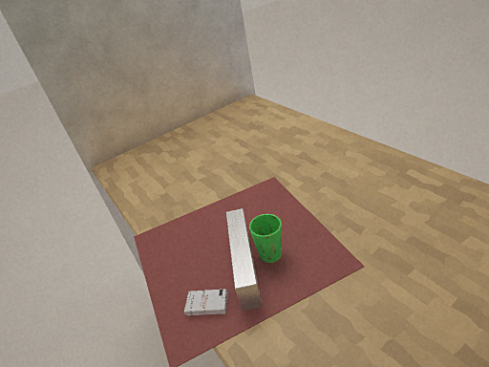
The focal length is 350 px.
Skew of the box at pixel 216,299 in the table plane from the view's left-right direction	3 deg
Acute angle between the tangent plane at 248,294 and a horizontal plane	90 deg
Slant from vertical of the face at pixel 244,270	90 deg
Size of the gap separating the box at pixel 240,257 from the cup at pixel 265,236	6 mm
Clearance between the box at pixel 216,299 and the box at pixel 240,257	17 mm
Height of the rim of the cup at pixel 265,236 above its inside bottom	59 mm
